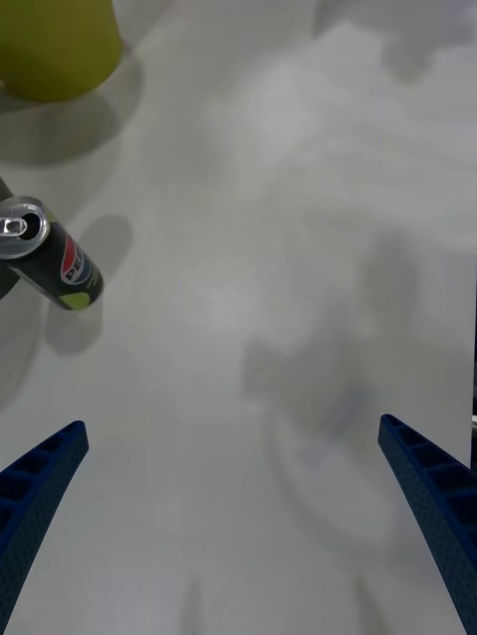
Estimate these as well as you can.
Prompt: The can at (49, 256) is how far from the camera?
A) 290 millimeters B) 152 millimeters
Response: A)

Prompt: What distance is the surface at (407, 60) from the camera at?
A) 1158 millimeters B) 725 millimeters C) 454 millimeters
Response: C)

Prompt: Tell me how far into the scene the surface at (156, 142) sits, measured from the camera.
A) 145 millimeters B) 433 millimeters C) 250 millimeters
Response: B)

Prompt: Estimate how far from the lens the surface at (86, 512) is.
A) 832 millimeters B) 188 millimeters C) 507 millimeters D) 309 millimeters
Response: D)

